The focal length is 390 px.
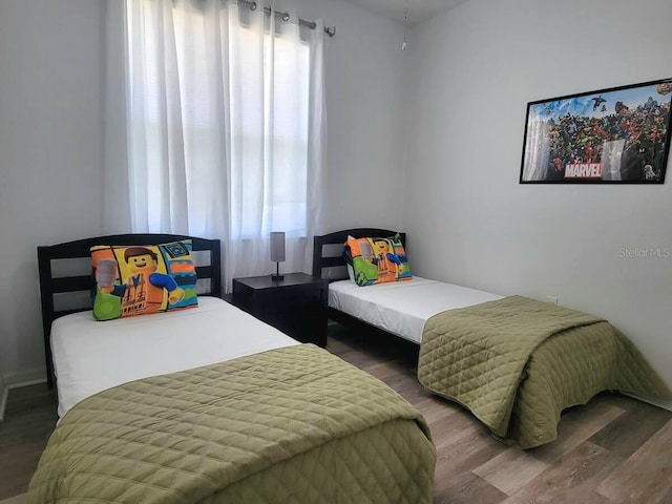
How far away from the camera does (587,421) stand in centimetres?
220

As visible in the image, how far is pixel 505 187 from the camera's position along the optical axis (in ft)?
10.2

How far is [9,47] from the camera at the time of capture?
7.07ft

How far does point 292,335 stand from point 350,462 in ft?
5.79

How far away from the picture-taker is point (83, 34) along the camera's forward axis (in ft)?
7.63

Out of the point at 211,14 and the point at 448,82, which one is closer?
the point at 211,14

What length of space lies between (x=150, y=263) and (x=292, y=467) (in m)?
1.71

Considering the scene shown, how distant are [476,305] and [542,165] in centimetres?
114

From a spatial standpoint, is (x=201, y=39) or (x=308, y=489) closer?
(x=308, y=489)

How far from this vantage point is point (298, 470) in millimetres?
1134

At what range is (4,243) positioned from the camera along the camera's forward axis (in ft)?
7.38

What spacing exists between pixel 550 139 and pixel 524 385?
5.92ft

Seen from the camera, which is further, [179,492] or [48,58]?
[48,58]

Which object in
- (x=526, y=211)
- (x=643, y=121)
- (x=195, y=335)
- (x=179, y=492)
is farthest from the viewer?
(x=526, y=211)

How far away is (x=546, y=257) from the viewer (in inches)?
113

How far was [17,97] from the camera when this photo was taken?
220 cm

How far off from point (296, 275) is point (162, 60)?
1.76m

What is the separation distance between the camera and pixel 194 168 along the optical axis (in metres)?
2.72

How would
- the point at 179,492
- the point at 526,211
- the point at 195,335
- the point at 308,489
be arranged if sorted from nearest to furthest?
the point at 179,492 → the point at 308,489 → the point at 195,335 → the point at 526,211

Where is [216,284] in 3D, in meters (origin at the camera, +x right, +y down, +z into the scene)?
(-0.86, 0.23, 2.85)

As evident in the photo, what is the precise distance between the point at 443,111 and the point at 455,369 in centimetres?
235

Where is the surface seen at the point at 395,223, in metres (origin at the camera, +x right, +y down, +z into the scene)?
(0.60, -0.29, 3.99)

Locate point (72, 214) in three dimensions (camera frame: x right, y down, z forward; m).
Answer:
(-1.62, -0.23, 2.41)
